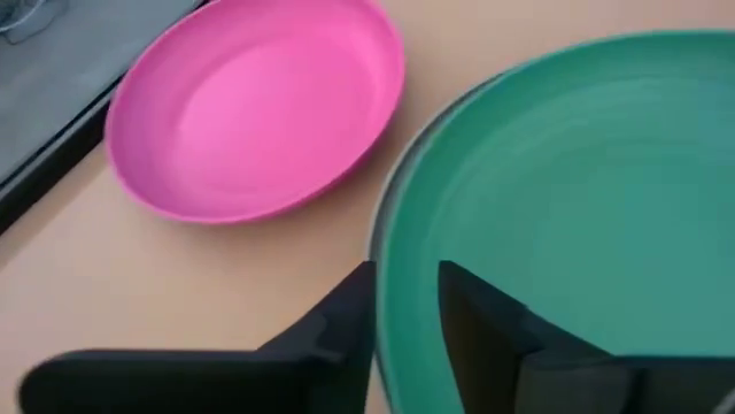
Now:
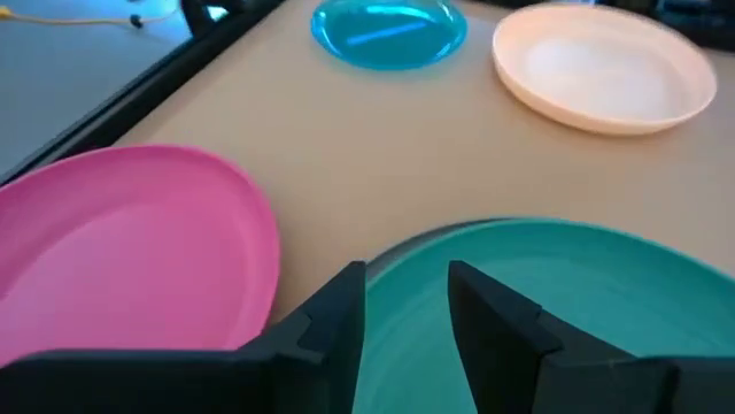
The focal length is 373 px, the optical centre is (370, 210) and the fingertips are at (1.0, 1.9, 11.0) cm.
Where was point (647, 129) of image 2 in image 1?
out of view
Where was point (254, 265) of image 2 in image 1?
[377, 96]
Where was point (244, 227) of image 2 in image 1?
[370, 62]
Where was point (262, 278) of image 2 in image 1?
[384, 106]
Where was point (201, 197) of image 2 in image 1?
[335, 34]
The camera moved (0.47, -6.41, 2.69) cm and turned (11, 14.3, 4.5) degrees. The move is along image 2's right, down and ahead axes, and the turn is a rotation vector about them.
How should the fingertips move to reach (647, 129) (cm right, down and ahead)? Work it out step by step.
In image 1: out of view, so can't triangulate
Depth by eye ≈ 27.4 cm
Right of the camera ≈ 20.6 cm
Down from the camera ≈ -6.0 cm
Offset = (right, down, depth) − fingertips = (20.6, -6.0, 27.4) − (1.0, 1.9, 11.0) = (19.6, -7.9, 16.4) cm
Between the fingers? no
